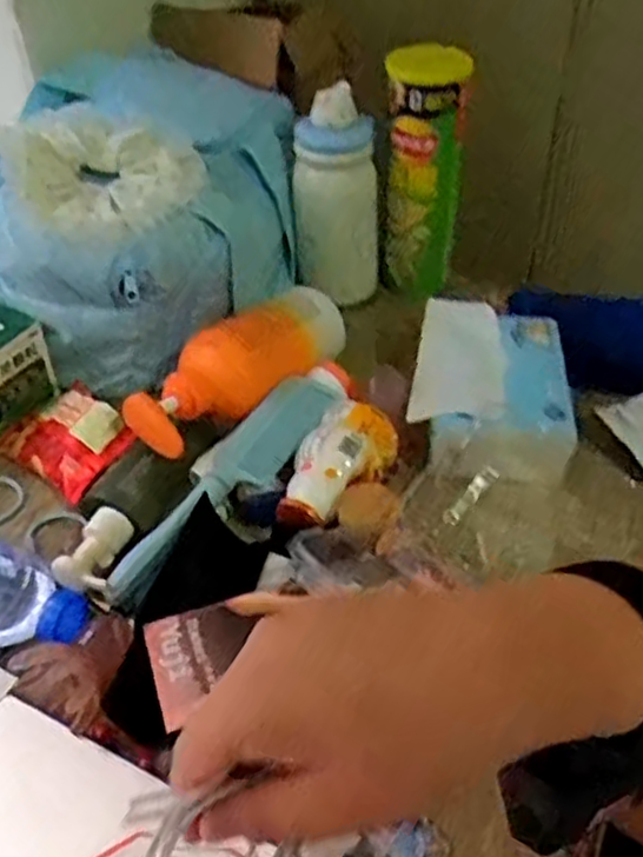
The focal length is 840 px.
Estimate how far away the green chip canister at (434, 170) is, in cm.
74.5
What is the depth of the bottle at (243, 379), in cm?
63.8
